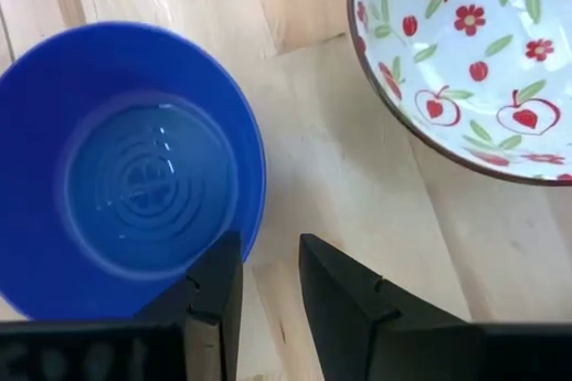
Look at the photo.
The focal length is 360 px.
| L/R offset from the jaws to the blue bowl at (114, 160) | left: 7.5 centimeters |
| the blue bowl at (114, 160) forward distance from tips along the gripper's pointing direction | 7.8 centimeters |
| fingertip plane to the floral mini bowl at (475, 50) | 7.3 centimeters |
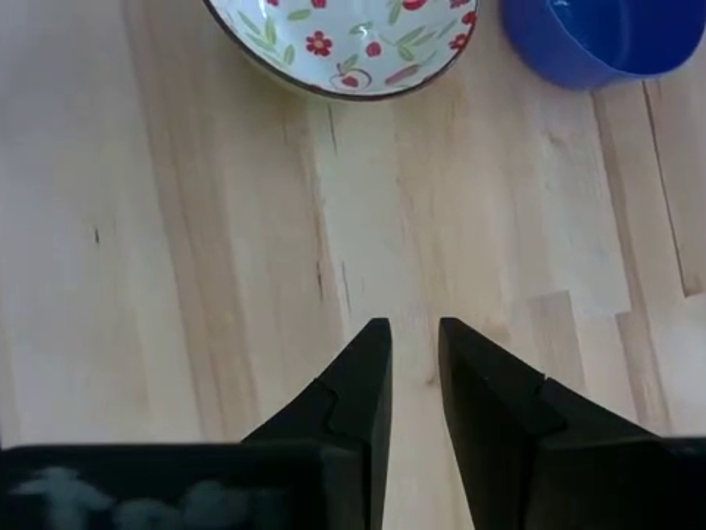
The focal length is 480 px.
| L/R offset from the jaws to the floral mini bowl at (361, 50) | left: 2.0 centimeters |
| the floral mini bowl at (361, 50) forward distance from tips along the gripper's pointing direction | 15.9 centimeters |
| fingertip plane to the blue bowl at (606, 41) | 23.4 centimeters |
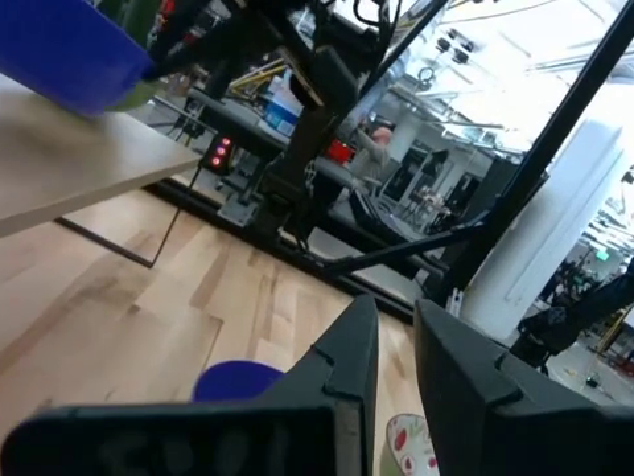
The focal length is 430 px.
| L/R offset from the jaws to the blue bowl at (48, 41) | left: 16.5 centimeters |
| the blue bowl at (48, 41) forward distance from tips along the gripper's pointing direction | 13.3 centimeters |
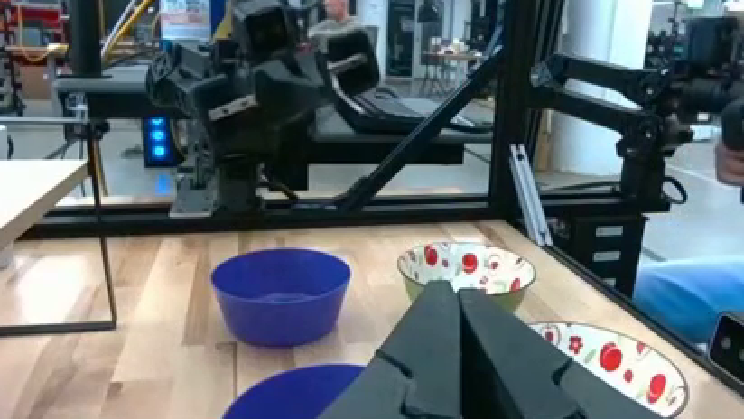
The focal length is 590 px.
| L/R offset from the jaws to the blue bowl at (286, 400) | left: 8.6 centimeters |
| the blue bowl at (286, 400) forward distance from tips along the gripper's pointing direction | 19.7 centimeters |
